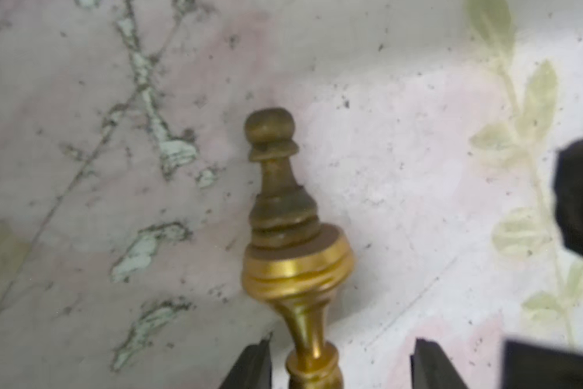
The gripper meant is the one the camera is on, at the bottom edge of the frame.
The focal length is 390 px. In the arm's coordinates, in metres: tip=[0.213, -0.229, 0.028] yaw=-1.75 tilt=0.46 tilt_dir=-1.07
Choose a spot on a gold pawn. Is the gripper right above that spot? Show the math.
Gold pawn: at (297, 254)
Going straight down, the gripper lands at: (343, 368)
Offset right in the picture ≈ -0.011 m
Offset up in the picture ≈ 0.031 m
Picture right, in the arm's axes = (cos(yaw), sin(yaw)) = (cos(-1.75), sin(-1.75)) = (-0.178, -0.984)
Picture up, in the arm's axes = (-sin(yaw), cos(yaw)) = (0.984, -0.178)
Move = offset right × picture right + offset up × picture up = -0.011 × (-0.178, -0.984) + 0.031 × (0.984, -0.178) = (0.032, 0.005) m
New position = tip + move = (0.213, -0.229) + (0.032, 0.005) = (0.245, -0.224) m
Distance to move = √(0.032² + 0.005²) = 0.032 m
Lined up (within 0.02 m)? 0.032 ≥ 0.02, so no
